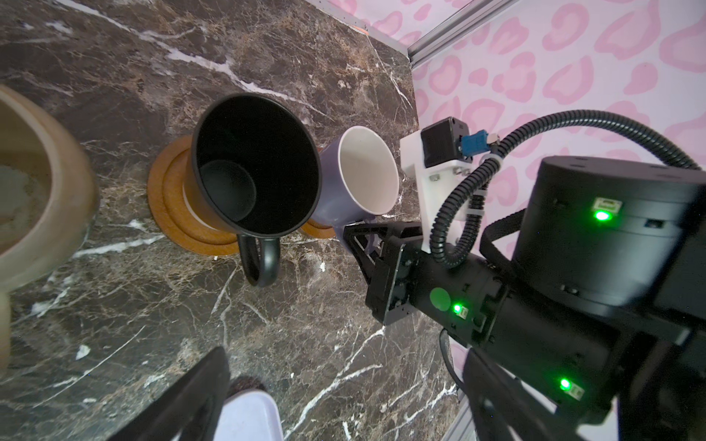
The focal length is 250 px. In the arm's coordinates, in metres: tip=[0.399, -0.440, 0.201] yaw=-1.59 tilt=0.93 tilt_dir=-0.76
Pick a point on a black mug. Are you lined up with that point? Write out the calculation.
Black mug: pixel (252, 179)
Spot straight below the gripper: (205, 306)
Offset right in the image: about 0.028 m
Offset up in the image: about 0.116 m
Image right, in the arm's axes = (cos(yaw), sin(yaw)) = (cos(-1.59), sin(-1.59)) = (-0.019, -1.000)
Image up, in the arm's axes = (-sin(yaw), cos(yaw)) = (1.000, -0.019)
Move = offset right * image right + offset up * image up = 0.028 * (-0.019, -1.000) + 0.116 * (1.000, -0.019) = (0.115, -0.030) m
Goal = tip + move = (0.399, -0.440) + (0.115, -0.030) = (0.514, -0.470) m
Length of the move = sqrt(0.115^2 + (-0.030)^2) = 0.119 m
Lined up (within 0.02 m)? 0.119 >= 0.02, so no
